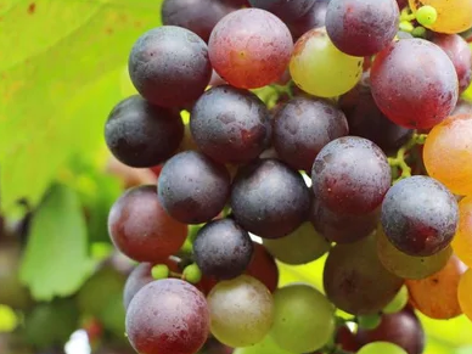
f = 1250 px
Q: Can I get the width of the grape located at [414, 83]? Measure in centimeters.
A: about 1.9 cm
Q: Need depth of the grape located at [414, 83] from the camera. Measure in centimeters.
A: about 25.6 cm
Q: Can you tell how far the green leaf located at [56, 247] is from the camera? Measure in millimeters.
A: about 381 mm
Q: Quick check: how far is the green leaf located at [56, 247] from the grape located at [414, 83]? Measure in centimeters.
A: about 16.6 cm
